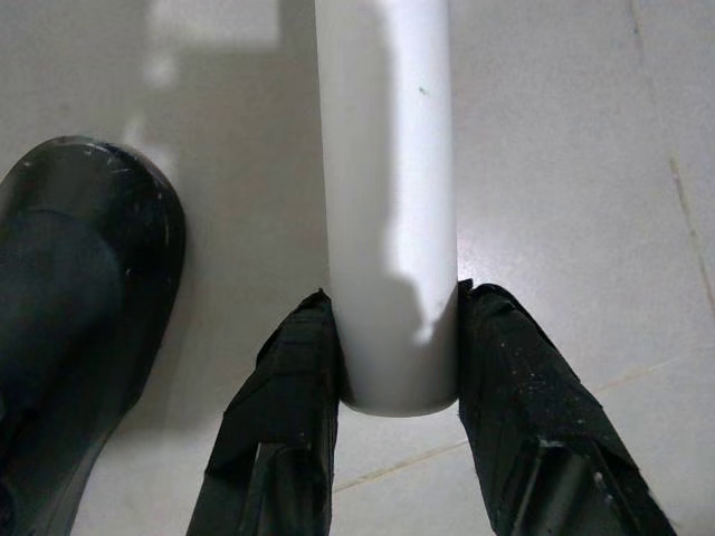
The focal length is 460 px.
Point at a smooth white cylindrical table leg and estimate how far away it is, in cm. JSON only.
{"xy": [385, 201], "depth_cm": 8.2}
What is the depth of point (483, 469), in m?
0.075
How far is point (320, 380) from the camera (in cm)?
7.0
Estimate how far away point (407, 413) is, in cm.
8.5
